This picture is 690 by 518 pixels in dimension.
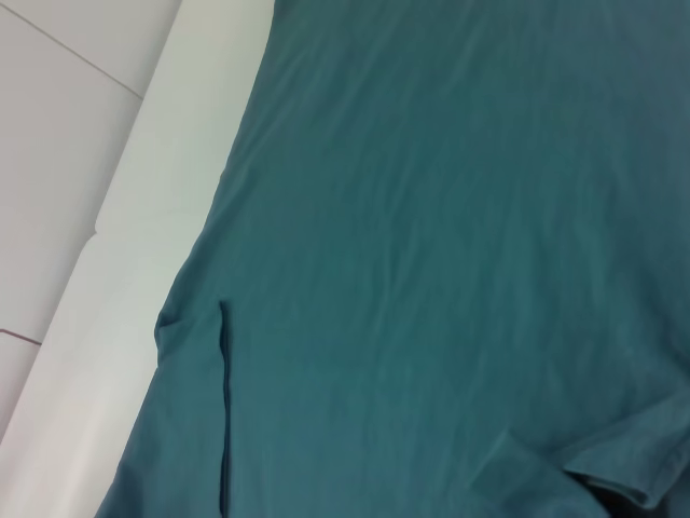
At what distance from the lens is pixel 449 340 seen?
1.266 ft

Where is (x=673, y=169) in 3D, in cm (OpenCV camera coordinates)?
(16.2, -4.6, 33.3)

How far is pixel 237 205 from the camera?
63.4 centimetres

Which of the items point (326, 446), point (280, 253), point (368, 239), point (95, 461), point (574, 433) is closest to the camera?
point (574, 433)

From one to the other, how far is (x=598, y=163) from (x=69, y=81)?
78.0cm

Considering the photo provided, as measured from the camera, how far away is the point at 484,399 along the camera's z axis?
353 millimetres

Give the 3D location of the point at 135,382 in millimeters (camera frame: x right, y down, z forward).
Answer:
(-207, 115, 628)

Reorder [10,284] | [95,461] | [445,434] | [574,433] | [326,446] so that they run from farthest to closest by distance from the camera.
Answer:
[10,284] → [95,461] → [326,446] → [445,434] → [574,433]

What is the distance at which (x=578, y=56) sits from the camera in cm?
41.2

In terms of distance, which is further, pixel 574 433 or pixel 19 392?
pixel 19 392

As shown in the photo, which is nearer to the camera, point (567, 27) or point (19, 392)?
point (567, 27)

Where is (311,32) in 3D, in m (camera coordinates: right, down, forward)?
(-0.043, -0.238, 0.684)

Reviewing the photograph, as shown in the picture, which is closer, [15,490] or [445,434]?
[445,434]

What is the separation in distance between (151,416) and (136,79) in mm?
591

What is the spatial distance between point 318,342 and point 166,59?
0.669m

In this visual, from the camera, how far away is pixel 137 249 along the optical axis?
0.757 metres

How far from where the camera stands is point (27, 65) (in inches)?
34.28

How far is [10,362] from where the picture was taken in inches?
32.85

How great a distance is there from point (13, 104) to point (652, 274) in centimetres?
82.2

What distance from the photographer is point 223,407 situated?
512 millimetres

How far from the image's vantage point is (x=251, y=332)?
1.737 ft

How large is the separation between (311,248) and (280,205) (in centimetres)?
7.9

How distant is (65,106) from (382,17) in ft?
1.700
